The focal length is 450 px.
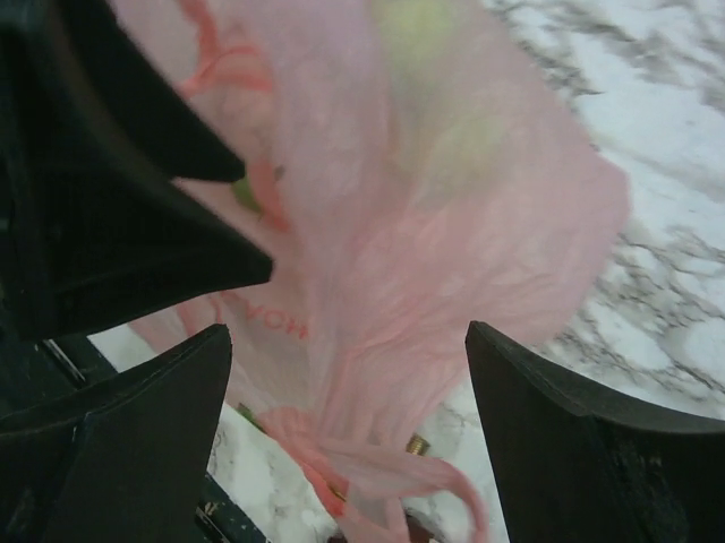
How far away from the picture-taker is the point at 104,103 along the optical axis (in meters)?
0.175

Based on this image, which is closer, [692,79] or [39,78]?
[39,78]

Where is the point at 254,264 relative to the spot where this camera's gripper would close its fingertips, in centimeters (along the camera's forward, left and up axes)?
(2.1, 3.6, 2.3)

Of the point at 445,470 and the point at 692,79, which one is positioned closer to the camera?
the point at 445,470

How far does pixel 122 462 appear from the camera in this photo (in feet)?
0.265

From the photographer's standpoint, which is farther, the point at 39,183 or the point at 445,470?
the point at 445,470

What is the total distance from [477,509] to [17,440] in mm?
324

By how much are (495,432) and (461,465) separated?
0.229m

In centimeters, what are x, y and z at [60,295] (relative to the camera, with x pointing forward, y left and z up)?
(13.7, 9.5, -0.7)

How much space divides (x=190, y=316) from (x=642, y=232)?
1.146 ft

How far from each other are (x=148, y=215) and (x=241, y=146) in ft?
0.751

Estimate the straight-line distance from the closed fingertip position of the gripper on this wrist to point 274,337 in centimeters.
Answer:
19.1

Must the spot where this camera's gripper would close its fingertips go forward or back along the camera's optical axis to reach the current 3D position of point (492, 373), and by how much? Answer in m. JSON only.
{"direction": "back", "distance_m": 0.033}

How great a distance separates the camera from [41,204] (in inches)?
4.35

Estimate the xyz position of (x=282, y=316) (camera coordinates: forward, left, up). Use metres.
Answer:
(0.327, 0.061, -0.031)

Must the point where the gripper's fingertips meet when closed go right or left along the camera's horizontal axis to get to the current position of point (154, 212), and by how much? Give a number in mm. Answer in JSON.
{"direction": "left", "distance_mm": 58}

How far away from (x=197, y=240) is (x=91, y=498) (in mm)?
92

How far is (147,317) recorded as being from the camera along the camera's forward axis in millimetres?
333

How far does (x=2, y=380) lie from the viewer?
1.082ft

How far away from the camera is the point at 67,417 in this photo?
7.3 cm

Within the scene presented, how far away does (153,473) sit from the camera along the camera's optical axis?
92 millimetres

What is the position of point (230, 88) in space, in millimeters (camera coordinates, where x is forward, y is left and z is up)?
(351, 107, 147)

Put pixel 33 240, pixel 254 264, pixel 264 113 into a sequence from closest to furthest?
pixel 33 240 → pixel 254 264 → pixel 264 113

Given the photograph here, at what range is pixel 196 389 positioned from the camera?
0.378ft

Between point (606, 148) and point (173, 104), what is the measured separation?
314 millimetres

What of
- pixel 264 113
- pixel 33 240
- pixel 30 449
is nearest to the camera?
pixel 30 449

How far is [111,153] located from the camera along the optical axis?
10.6 centimetres
